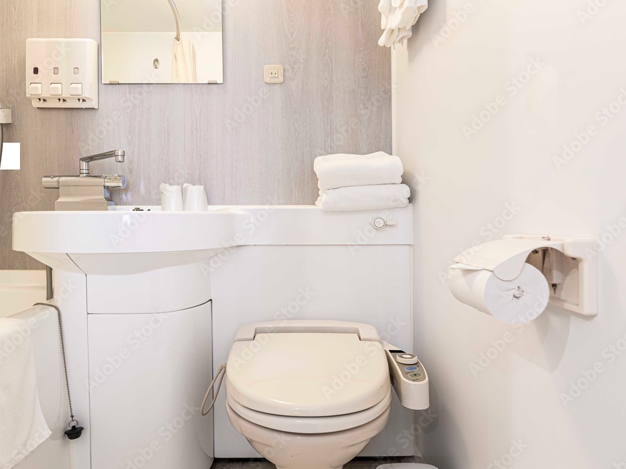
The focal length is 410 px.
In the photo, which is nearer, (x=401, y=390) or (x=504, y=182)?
(x=504, y=182)

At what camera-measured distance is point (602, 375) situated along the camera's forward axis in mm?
514

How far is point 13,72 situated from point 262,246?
3.69 feet

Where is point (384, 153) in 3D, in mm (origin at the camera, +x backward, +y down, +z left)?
(-1324, -262, -233)

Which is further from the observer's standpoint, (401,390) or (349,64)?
(349,64)

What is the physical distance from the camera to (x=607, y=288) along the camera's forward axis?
1.66 feet

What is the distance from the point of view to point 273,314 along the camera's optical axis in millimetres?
1329

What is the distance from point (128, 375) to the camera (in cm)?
107

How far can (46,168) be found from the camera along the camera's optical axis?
1464mm

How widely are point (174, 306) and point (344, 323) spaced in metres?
0.51

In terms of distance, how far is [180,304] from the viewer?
114 cm

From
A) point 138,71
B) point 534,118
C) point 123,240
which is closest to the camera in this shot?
point 534,118

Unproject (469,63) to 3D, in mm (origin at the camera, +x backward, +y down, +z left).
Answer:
(-899, -378, -343)

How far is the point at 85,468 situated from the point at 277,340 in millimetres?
616

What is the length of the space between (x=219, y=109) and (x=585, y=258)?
1.27 meters

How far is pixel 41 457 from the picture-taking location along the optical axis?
0.97 metres

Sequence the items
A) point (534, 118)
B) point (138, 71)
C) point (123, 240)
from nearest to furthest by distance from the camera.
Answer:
point (534, 118)
point (123, 240)
point (138, 71)

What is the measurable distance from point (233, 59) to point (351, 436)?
1.29 metres

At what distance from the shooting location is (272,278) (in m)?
1.32

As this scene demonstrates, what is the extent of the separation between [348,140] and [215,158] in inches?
19.3

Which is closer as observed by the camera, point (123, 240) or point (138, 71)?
point (123, 240)

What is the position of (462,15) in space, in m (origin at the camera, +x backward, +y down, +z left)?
(-0.93, -0.50, -0.34)

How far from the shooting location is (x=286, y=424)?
2.63 ft
